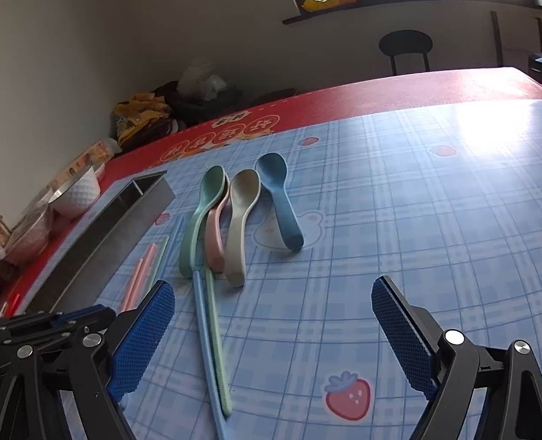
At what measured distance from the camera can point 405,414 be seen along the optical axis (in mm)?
97

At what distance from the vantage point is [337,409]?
4.47 inches

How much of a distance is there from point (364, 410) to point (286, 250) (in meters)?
0.138

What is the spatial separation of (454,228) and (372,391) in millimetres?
130

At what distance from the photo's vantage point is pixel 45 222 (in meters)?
0.453

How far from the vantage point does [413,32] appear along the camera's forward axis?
0.806m

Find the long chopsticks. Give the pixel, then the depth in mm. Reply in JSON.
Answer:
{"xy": [217, 342], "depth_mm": 167}

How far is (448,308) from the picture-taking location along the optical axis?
129 millimetres

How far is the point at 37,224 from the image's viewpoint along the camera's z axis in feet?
1.404

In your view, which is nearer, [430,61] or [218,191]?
[218,191]

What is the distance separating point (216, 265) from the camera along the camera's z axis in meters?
0.223

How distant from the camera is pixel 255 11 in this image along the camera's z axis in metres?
0.974

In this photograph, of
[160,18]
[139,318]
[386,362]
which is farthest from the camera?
[160,18]

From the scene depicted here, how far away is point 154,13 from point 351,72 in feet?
3.527

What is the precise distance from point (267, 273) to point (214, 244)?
56mm

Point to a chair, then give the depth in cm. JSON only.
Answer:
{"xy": [406, 43], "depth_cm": 84.8}

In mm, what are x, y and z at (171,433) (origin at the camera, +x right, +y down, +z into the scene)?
(-64, 138, 124)

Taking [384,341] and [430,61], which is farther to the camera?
[430,61]

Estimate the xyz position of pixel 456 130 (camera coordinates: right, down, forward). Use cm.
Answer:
(22.4, -10.6, 25.5)
